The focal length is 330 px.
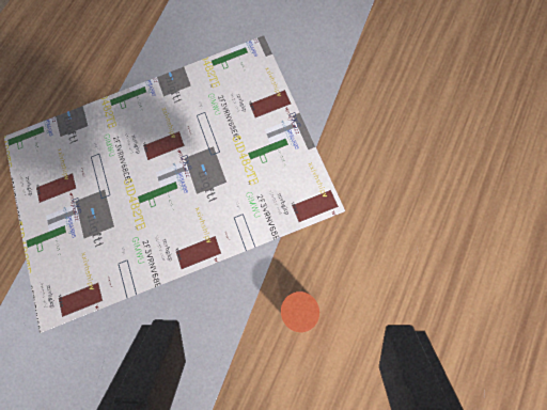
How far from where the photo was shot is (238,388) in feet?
0.899

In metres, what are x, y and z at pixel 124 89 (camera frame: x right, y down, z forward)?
(-0.159, -0.124, 0.354)

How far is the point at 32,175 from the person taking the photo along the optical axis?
0.338m

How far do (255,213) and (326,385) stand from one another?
157 millimetres

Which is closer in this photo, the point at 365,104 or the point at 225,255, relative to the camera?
the point at 225,255

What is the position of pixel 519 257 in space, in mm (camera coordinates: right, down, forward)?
(209, 45, 281)

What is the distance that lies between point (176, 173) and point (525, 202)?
32.0 centimetres

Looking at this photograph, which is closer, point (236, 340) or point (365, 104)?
point (236, 340)

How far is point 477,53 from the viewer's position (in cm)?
33.1

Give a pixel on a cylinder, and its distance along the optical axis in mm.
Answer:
[300,312], 250 mm

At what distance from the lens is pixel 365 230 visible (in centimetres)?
29.7

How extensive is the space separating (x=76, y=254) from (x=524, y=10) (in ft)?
1.665

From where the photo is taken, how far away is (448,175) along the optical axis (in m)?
0.303

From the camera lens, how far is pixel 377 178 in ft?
1.011

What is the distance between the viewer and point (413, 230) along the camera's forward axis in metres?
0.294

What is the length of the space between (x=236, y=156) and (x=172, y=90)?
10.4cm

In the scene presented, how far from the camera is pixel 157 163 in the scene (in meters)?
0.329

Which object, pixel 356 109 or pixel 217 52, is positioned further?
pixel 217 52
